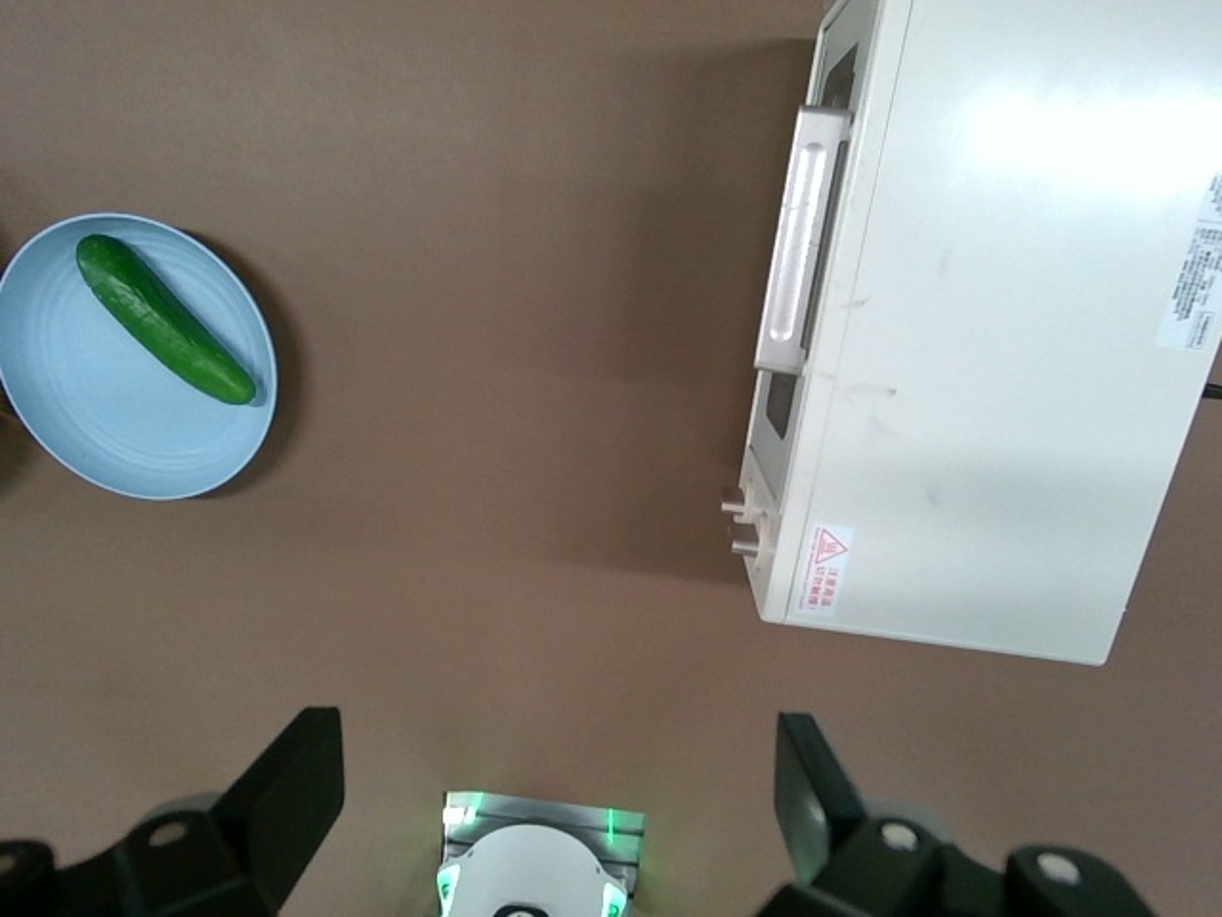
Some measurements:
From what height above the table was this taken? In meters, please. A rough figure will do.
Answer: About 0.59 m.
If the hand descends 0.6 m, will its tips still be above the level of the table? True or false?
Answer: False.
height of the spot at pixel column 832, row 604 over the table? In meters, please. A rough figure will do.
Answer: About 0.21 m.
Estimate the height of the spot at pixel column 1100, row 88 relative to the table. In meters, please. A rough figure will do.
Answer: About 0.21 m.
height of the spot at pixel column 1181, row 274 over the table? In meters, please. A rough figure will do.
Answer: About 0.21 m.
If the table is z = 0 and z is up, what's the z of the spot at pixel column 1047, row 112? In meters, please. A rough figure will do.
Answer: About 0.21 m.
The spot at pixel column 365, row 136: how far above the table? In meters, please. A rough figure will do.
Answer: About 0.00 m.
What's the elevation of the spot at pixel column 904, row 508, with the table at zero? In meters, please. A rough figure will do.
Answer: About 0.21 m.
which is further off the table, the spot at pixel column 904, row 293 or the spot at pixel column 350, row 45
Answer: The spot at pixel column 904, row 293.
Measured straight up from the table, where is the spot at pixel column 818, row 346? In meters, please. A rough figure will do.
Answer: About 0.21 m.
